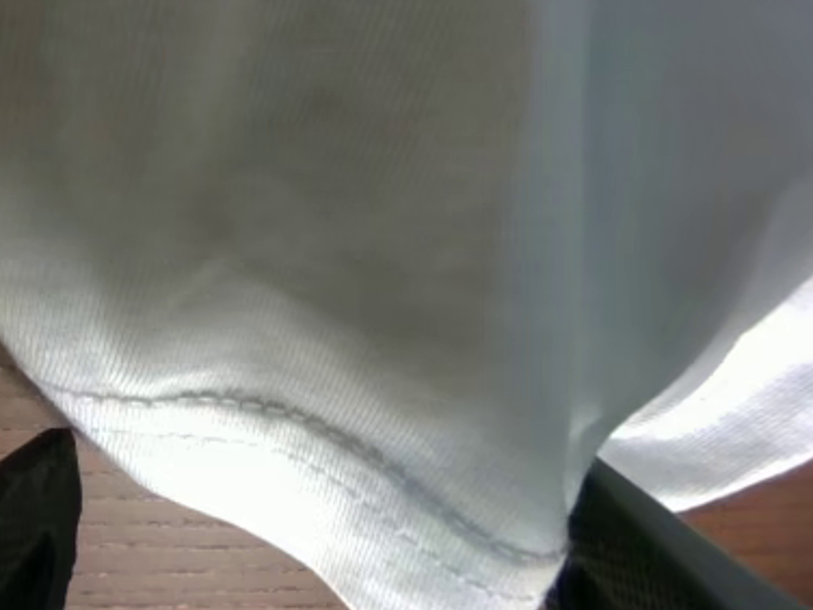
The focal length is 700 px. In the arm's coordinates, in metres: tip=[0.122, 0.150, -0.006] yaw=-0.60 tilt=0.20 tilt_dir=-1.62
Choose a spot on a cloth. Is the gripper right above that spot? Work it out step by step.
Cloth: pixel (388, 133)
Spot straight below the gripper: (305, 488)
Error right in the image ≈ 0.007 m
Error up in the image ≈ 0.054 m
Image right, in the arm's axes = (cos(yaw), sin(yaw)) = (cos(-0.60), sin(-0.60)) = (0.825, -0.565)
Image up, in the arm's axes = (-sin(yaw), cos(yaw)) = (0.565, 0.825)
Move = error right × image right + error up × image up = 0.007 × (0.825, -0.565) + 0.054 × (0.565, 0.825) = (0.036, 0.041) m
Goal = tip + move = (0.122, 0.150) + (0.036, 0.041) = (0.158, 0.191) m
Length of the move = √(0.036² + 0.041²) = 0.055 m
Lined up (within 0.02 m)? 0.055 ≥ 0.02, so no
